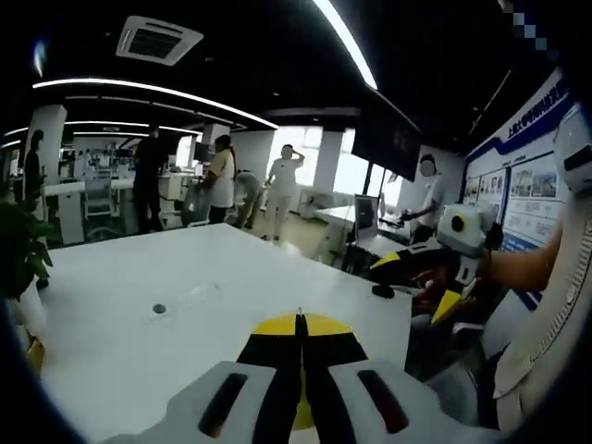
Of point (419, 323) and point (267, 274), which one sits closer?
point (267, 274)

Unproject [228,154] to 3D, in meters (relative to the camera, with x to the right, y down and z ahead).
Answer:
(-0.780, -0.740, 1.972)

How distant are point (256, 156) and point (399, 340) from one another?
20.190 feet

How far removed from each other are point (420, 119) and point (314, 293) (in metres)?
3.854

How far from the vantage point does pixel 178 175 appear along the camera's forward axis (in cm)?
475.3

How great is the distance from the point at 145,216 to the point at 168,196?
316.3 centimetres

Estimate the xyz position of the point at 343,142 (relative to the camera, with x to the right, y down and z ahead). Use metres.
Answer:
(1.152, -2.079, 4.765)

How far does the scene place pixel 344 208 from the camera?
3.213 metres

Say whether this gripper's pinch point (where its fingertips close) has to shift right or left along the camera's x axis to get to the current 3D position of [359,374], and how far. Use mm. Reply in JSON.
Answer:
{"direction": "right", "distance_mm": 22}

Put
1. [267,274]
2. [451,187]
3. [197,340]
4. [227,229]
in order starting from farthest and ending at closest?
[451,187] → [227,229] → [267,274] → [197,340]

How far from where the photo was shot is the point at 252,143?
5908 millimetres

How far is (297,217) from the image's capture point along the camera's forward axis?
5443mm

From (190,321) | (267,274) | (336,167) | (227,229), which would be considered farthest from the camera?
(336,167)

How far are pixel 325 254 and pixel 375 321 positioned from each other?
104.62 inches

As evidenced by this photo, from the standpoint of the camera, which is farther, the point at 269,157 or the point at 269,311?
the point at 269,157

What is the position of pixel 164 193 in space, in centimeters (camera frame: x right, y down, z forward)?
(-396.7, -82.8, 469.4)

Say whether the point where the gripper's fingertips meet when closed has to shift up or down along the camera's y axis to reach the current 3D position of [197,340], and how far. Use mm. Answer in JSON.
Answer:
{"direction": "down", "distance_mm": 225}

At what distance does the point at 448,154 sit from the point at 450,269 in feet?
15.940

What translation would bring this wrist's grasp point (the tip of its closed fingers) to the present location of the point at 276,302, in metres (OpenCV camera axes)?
(-0.071, 0.199, 0.450)

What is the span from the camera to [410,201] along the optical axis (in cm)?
407.6

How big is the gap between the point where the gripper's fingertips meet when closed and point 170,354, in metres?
0.392

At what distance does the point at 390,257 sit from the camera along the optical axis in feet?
0.820

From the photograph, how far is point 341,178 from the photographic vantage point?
4.862 meters

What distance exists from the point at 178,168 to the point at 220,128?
197.4 centimetres

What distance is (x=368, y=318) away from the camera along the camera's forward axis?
54.5 centimetres

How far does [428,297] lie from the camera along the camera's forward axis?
957 mm

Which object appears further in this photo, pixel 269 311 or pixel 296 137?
pixel 296 137
